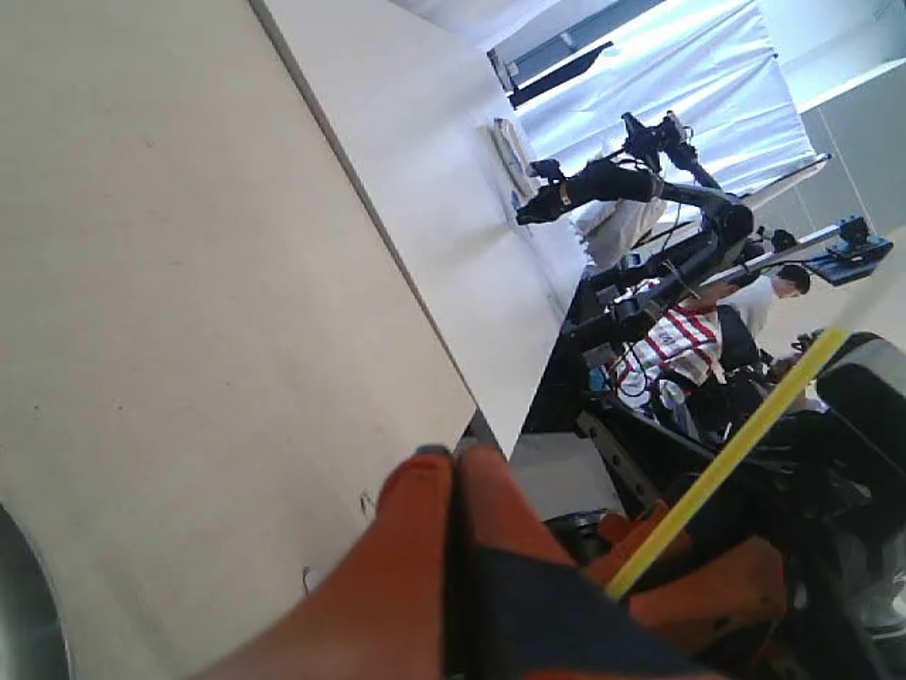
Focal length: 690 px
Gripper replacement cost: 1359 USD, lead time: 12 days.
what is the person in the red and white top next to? They're next to the black robot arm equipment.
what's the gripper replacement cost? The gripper replacement cost is 1359 USD.
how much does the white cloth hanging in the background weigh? I can't tell its weight from the photo.
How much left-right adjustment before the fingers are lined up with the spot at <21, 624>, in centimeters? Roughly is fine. left 20
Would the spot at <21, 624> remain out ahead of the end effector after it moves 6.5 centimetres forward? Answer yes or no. yes
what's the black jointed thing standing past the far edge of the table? It's a robot arm.
